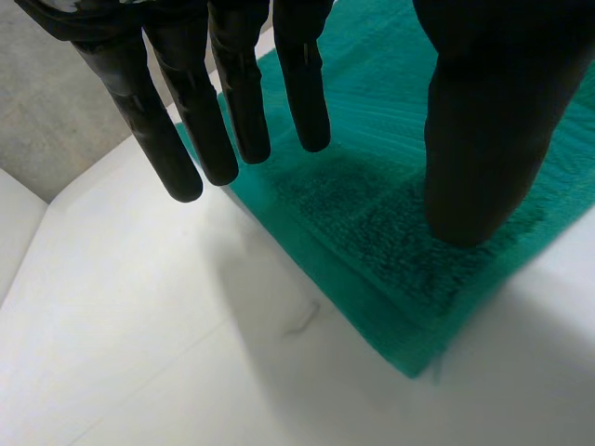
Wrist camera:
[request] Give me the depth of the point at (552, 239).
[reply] Looks like 109 mm.
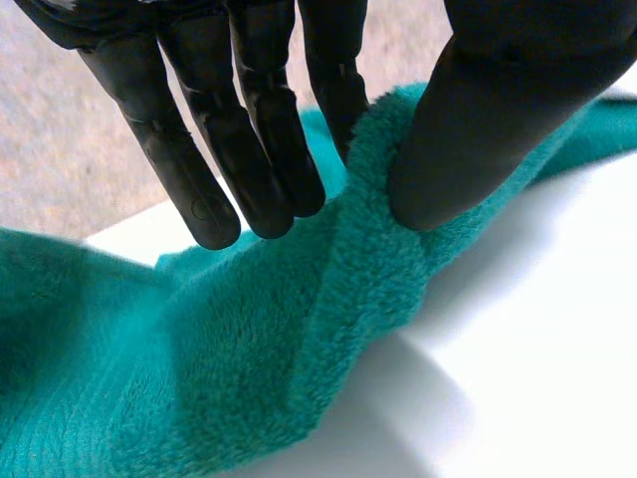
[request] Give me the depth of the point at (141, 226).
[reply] Looks like 579 mm.
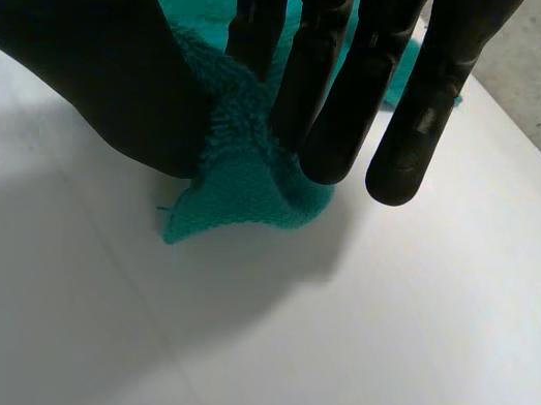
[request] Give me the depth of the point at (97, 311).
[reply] Looks like 91 mm.
